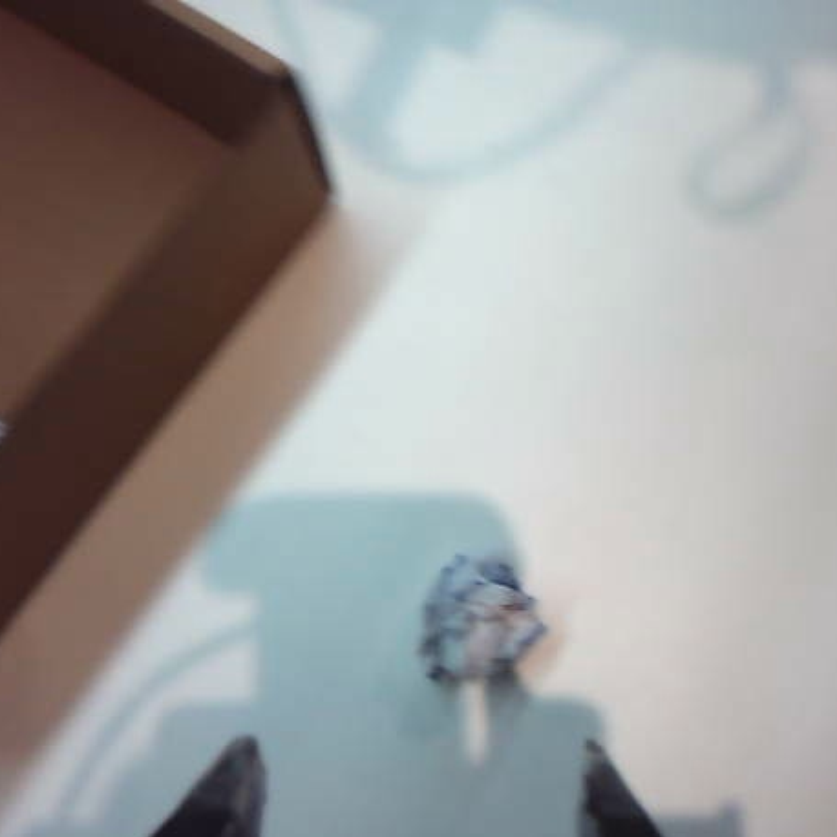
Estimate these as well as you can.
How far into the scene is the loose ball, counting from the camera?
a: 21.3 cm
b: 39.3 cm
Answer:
a
